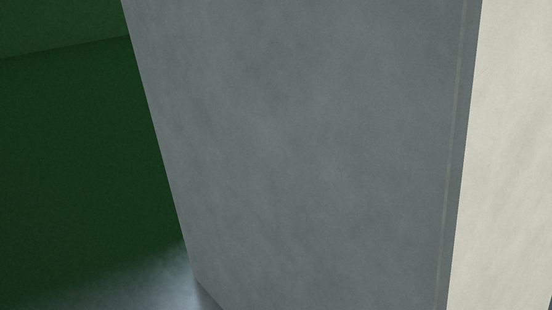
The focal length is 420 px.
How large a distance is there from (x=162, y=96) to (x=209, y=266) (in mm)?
281

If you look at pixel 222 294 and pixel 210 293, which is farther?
pixel 210 293

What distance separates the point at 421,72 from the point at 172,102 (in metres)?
0.371

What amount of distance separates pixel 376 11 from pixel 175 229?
75.8cm

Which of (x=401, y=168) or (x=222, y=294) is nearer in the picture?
(x=401, y=168)

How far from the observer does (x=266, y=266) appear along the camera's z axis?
47.8cm

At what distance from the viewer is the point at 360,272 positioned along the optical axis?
0.332 meters

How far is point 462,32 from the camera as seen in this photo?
196 millimetres

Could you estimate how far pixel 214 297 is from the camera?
2.299 ft

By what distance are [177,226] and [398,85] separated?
0.754m

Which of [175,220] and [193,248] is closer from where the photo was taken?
[193,248]

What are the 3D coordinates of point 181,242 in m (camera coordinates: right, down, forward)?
(-0.194, 0.180, 0.854)

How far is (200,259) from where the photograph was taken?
2.250ft

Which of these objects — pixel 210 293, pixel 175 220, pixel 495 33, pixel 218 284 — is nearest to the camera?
pixel 495 33

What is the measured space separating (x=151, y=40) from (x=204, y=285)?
42.8 cm

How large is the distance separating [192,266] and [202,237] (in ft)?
0.447

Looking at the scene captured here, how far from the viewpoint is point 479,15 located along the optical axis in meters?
0.189

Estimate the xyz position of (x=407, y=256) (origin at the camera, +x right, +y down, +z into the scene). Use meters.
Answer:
(0.089, 0.068, 0.281)

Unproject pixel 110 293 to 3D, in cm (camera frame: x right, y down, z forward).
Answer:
(-29.6, 24.9, 74.6)

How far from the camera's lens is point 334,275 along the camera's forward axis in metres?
0.366

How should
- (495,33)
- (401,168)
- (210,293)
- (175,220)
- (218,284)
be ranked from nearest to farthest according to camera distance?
(495,33), (401,168), (218,284), (210,293), (175,220)

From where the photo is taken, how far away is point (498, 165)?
0.254 m

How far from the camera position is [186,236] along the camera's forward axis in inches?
27.66
